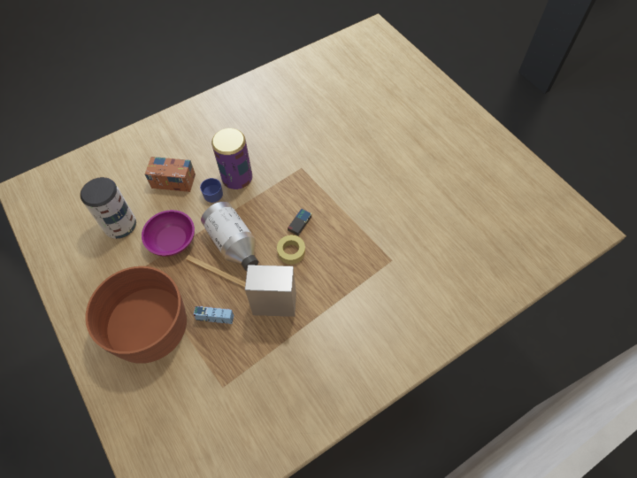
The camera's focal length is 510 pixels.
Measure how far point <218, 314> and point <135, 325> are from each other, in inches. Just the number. 6
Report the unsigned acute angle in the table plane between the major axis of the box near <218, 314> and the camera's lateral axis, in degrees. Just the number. 6
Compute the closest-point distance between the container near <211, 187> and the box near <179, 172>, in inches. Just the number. 1
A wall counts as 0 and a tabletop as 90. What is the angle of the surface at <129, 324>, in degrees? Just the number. 90
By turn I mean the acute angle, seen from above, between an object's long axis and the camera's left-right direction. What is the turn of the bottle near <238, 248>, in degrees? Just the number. 56
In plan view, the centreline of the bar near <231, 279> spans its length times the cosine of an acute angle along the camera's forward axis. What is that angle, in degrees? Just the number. 62
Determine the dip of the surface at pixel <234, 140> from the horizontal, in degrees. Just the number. 0
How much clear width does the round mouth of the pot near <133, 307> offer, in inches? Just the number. 6
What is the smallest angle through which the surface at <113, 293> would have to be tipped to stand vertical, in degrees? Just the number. 6
